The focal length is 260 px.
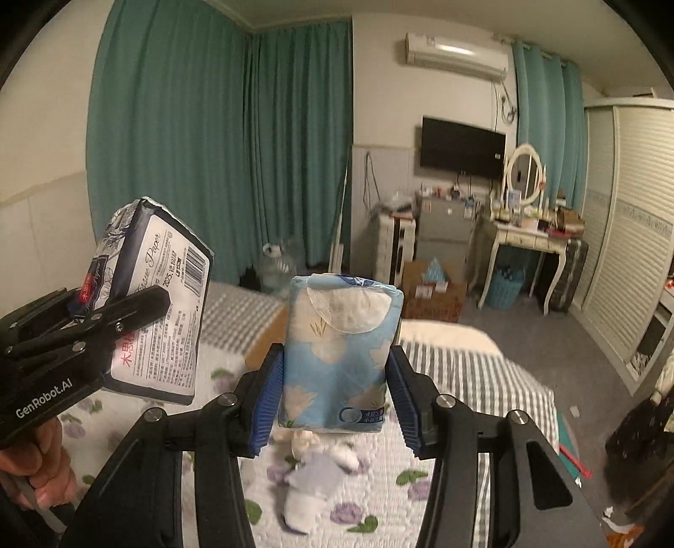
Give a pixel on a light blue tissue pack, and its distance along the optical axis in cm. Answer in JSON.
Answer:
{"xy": [339, 354], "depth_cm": 10.1}

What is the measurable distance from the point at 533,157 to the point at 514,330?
4.724 feet

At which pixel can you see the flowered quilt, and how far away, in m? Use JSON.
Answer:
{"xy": [379, 498], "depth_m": 0.268}

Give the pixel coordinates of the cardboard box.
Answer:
(263, 342)

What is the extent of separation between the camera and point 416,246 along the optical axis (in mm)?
1759

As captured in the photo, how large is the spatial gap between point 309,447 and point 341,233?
201.8 cm

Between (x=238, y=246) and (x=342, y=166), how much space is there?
1.100 meters

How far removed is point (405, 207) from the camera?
1716 millimetres

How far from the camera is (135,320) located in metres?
0.098

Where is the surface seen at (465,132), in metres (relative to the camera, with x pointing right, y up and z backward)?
(1.012, 1.174, -1.599)

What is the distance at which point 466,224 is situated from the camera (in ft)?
5.454

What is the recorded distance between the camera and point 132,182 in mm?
912

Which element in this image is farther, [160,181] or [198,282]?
[160,181]

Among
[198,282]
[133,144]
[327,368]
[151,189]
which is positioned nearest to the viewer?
[327,368]

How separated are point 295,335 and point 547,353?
1.978 meters

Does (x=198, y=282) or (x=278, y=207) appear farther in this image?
(x=278, y=207)

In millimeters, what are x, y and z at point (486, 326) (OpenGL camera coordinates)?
(1085, -314, -1630)

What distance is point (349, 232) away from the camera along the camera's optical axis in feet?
7.227

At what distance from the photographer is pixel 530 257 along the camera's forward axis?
6.097ft

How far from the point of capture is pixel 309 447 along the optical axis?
31.6 centimetres
